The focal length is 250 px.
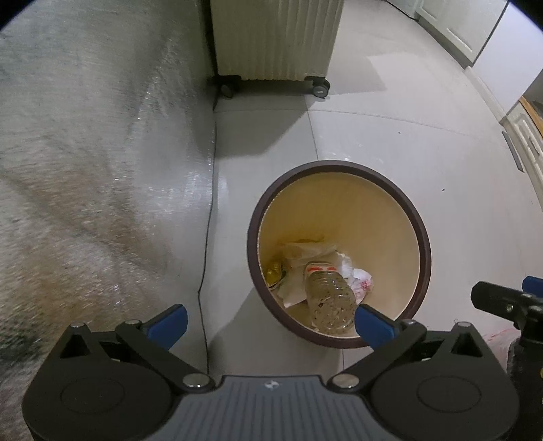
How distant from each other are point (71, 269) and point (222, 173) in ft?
1.772

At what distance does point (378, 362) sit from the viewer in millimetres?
68

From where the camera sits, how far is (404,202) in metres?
0.323

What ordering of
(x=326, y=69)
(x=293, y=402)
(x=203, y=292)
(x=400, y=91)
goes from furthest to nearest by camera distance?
(x=400, y=91), (x=326, y=69), (x=203, y=292), (x=293, y=402)

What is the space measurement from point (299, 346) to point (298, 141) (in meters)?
0.530

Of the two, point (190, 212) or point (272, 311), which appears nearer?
point (272, 311)

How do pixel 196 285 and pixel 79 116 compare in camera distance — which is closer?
pixel 79 116

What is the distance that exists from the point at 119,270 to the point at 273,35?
0.694 metres

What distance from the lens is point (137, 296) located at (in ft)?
0.718

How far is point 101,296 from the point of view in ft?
0.508

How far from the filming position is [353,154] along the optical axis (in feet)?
2.172

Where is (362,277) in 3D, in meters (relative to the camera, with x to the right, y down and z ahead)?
(0.161, 0.052, 0.424)

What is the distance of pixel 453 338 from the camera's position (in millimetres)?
73

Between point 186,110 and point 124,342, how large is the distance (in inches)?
16.28

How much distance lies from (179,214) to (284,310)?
0.210 m

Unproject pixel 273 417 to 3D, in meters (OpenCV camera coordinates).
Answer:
(0.001, 0.038, 0.048)

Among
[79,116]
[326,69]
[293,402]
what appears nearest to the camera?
[293,402]

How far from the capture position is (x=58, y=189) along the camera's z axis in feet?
0.343

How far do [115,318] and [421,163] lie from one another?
853 millimetres

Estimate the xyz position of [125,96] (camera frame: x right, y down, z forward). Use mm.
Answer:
(-130, -136, 169)

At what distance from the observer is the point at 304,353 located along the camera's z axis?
1.646ft

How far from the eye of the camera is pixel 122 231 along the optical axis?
0.193m

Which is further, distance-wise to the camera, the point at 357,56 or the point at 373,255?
the point at 357,56
